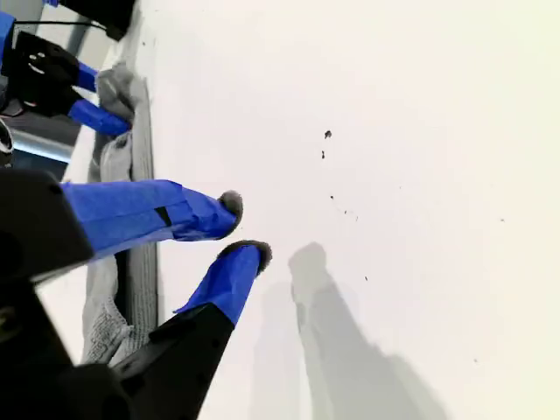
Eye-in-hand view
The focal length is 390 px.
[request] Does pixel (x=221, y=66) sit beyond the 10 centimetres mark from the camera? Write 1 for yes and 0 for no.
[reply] 1
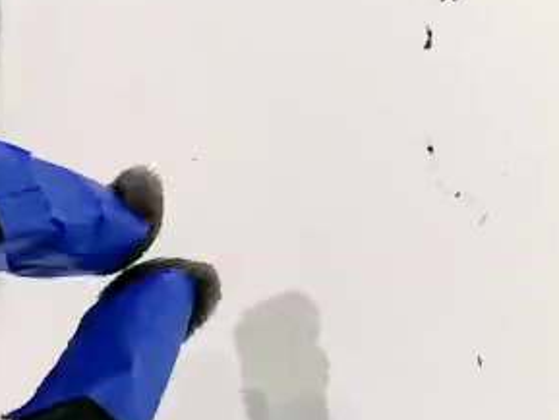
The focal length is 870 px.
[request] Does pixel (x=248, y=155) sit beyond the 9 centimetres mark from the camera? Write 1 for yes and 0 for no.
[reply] 1
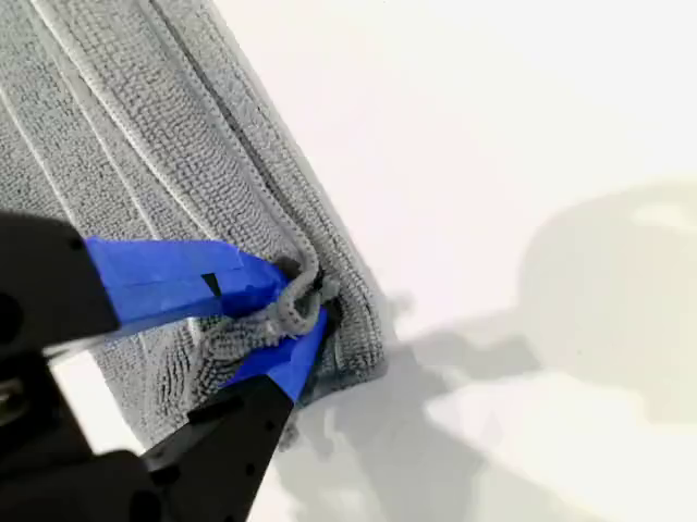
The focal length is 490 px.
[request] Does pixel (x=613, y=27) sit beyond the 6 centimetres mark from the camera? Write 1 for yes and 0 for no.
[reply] 1
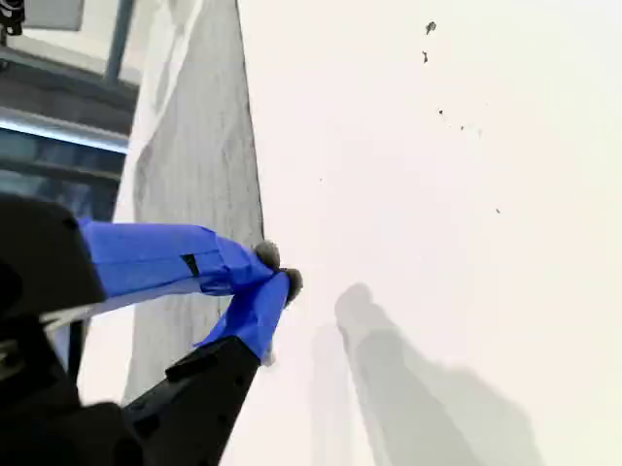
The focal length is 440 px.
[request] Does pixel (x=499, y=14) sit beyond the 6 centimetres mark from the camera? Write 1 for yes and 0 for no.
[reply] 1
